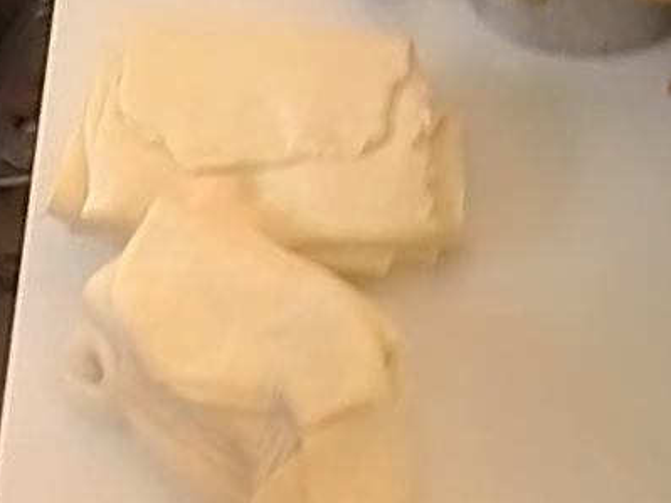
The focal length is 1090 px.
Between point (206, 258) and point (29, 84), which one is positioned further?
point (29, 84)

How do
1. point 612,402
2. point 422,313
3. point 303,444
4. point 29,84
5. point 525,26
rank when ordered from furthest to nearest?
point 29,84 > point 525,26 > point 422,313 > point 612,402 > point 303,444

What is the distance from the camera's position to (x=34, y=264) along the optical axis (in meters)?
0.54

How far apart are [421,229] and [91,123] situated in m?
0.16

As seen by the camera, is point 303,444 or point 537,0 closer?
point 303,444

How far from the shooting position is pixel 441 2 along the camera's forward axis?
0.65 m

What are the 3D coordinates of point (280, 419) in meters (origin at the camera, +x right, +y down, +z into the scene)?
(-0.021, 0.063, 0.421)

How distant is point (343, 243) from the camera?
0.49 metres

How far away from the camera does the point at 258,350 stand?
425 mm

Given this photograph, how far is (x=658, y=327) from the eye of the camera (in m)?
0.48

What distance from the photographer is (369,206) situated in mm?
494

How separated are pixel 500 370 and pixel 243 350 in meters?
0.13

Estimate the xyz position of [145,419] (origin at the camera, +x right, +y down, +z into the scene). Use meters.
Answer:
(-0.076, 0.067, 0.451)

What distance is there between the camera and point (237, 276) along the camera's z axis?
0.44m

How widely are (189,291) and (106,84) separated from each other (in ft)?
0.41

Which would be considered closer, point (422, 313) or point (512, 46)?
point (422, 313)

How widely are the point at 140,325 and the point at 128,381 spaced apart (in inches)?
1.07

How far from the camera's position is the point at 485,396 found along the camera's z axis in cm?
48.2

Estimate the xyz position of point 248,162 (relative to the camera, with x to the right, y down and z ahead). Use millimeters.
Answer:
(-40, -41, 496)

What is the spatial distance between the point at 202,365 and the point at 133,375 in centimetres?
3.5

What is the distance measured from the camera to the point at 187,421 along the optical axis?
1.443 ft

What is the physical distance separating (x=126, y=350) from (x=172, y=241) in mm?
47

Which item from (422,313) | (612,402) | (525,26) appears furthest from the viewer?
(525,26)
